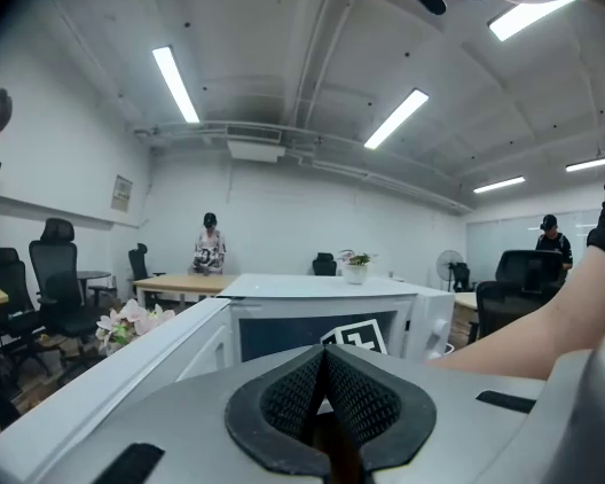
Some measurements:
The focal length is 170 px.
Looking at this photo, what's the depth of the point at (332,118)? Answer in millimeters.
~3056 millimeters.
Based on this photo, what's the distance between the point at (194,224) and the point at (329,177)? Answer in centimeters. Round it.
~305 centimeters.
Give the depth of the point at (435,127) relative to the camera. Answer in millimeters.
~2654 millimeters.
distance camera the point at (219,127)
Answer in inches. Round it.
~114 inches.
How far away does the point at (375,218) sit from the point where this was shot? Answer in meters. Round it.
~3.95 meters.
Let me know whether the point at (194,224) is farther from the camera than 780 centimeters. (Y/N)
N.
